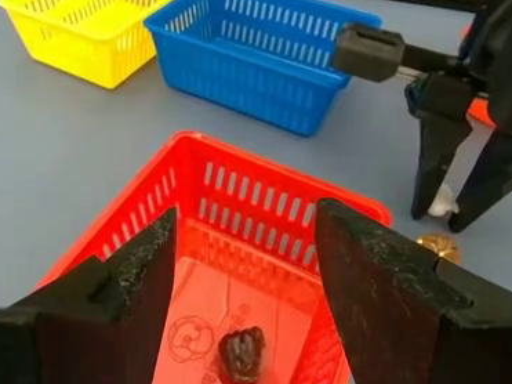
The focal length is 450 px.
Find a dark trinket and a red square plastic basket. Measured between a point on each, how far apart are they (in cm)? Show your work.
Dark trinket: at (240, 351), depth ≈ 20.6 cm
Red square plastic basket: at (273, 187), depth ≈ 22.5 cm
Difference in the image plane ≈ 7.6 cm
Depth difference = 22.5 - 20.6 = 1.9 cm
Distance = √(difference in the image plane² + depth difference²) = √(7.6² + 1.9²) = 7.8 cm
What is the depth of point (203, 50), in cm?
31.0
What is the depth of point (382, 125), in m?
0.336
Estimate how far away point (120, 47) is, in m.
0.336
